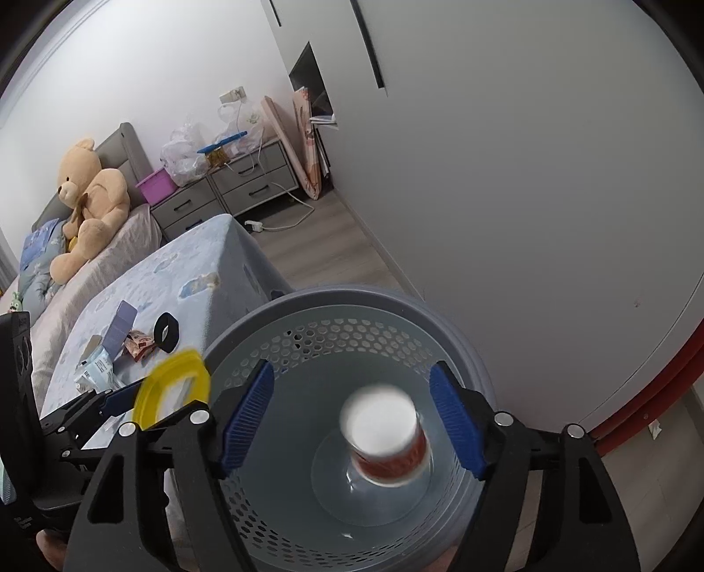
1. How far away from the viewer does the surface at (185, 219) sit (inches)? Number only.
55
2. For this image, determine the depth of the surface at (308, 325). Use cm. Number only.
28
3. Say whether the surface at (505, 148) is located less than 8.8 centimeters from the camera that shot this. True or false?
false
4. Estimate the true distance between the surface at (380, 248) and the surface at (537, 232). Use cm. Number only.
79
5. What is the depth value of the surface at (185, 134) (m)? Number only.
1.20
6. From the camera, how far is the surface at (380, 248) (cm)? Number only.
100
